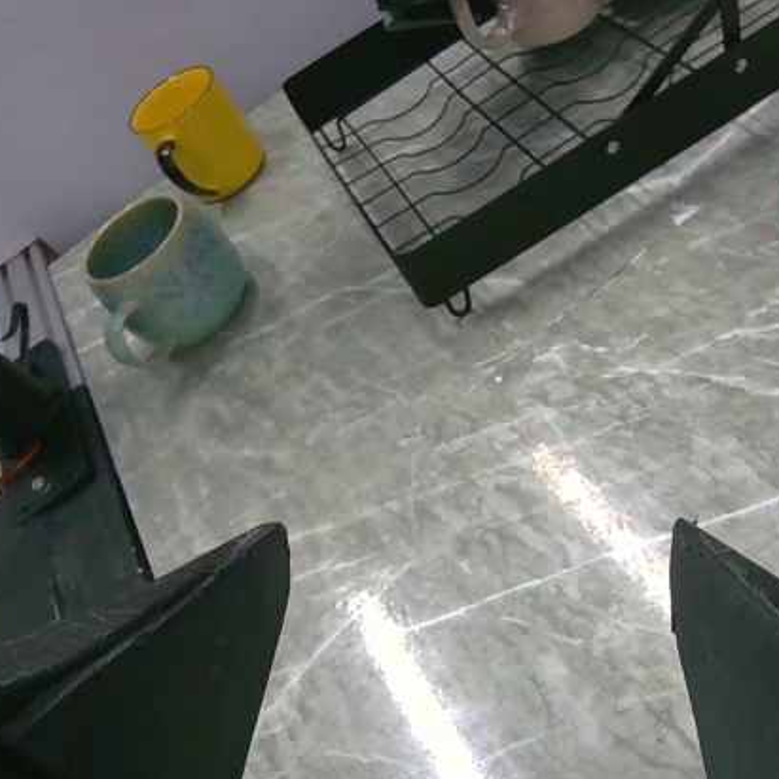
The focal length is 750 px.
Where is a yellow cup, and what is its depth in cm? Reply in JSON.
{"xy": [203, 131], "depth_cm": 65.0}
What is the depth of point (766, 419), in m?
0.390
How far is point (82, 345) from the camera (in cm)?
66.0
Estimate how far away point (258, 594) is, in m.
0.130
